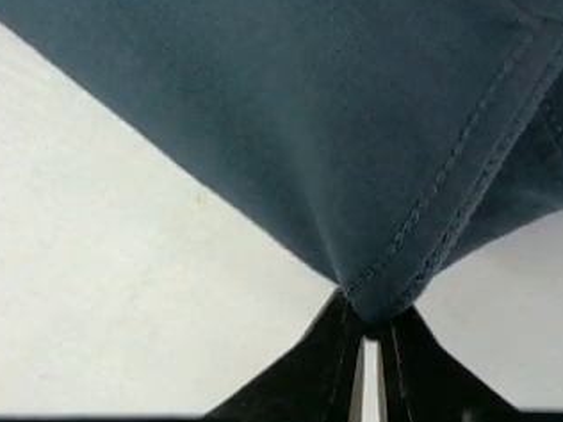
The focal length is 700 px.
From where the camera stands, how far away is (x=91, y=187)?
0.172 meters

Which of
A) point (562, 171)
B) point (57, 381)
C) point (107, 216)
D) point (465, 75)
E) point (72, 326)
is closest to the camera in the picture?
point (465, 75)

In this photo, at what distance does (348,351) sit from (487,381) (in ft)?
0.412

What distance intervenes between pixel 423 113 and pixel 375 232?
0.024 meters

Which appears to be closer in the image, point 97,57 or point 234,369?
point 97,57

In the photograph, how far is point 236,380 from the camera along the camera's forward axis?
22.4 centimetres

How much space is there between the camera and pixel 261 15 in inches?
4.91

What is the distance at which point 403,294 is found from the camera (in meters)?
0.129

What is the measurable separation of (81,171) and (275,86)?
60mm

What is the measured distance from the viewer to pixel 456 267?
0.181 m

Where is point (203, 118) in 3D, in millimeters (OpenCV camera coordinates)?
(-15, -18, 140)

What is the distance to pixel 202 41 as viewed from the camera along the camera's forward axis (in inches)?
5.13

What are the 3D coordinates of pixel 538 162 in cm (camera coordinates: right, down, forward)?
(5.4, -1.0, 14.1)

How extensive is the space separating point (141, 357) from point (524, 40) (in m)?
0.152

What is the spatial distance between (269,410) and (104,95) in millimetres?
83

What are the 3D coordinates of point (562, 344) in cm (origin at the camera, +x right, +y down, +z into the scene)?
(8.3, 4.0, 19.9)

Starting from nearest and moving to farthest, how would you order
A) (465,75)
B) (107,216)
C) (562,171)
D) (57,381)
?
1. (465,75)
2. (562,171)
3. (107,216)
4. (57,381)

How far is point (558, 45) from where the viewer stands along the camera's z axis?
0.384 ft

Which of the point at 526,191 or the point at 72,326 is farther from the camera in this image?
the point at 72,326

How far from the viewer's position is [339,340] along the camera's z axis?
110 millimetres

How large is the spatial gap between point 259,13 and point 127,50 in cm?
2.7

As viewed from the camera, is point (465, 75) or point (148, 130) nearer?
point (465, 75)

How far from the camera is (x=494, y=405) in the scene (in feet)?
0.270
